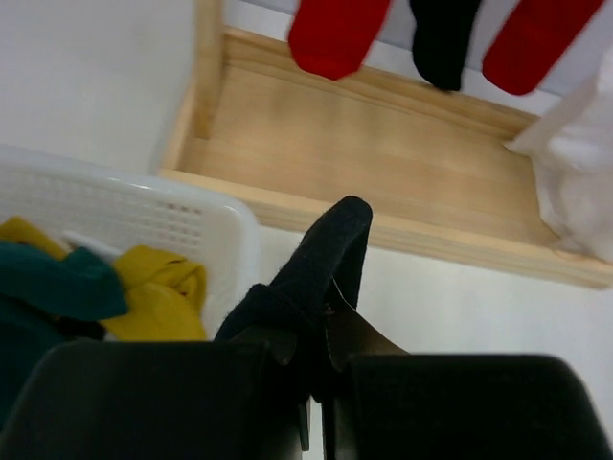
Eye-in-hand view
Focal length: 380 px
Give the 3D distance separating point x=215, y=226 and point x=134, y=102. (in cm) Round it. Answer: approximately 23 centimetres
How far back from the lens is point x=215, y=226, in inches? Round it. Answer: approximately 12 inches
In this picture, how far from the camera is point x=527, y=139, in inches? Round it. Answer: approximately 20 inches
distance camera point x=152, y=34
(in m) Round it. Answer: approximately 0.49 metres
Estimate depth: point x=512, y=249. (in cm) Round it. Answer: approximately 42 centimetres
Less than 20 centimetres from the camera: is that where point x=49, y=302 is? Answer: no
